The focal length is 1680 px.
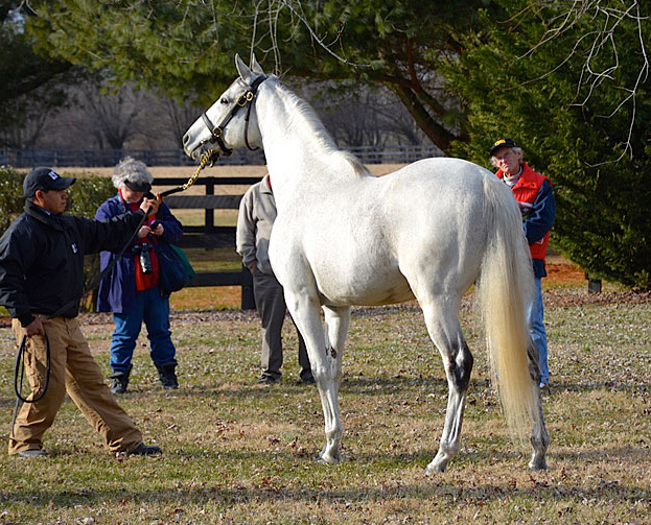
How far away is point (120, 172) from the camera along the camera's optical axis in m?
14.5

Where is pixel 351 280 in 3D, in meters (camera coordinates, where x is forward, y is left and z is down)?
(9.79, -0.15, 0.10)

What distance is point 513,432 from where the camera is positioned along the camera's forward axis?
954cm

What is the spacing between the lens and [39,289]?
1067 cm

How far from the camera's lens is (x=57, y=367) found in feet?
35.0

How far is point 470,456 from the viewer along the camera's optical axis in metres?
10.6

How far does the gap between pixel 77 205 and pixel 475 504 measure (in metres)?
19.0

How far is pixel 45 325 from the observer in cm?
1063

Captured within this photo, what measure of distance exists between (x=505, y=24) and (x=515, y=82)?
7.63ft

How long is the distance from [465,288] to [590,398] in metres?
4.74

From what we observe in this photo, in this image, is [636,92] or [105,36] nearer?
[636,92]

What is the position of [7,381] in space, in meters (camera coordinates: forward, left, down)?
(16.78, 3.18, 1.19)

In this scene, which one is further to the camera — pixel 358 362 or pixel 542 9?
pixel 542 9

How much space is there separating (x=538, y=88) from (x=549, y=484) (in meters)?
15.3

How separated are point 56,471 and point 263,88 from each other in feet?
9.82

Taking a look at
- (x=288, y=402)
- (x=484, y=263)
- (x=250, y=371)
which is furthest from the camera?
(x=250, y=371)

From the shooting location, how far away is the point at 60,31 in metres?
30.6

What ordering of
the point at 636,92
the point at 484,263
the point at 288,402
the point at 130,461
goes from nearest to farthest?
1. the point at 484,263
2. the point at 130,461
3. the point at 288,402
4. the point at 636,92

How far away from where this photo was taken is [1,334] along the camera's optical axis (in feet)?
77.1

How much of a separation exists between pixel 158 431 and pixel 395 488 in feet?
11.9

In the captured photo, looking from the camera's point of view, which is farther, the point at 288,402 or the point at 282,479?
the point at 288,402

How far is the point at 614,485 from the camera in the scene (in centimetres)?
918

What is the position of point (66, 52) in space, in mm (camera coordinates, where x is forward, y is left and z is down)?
(31273, 4829, -3913)
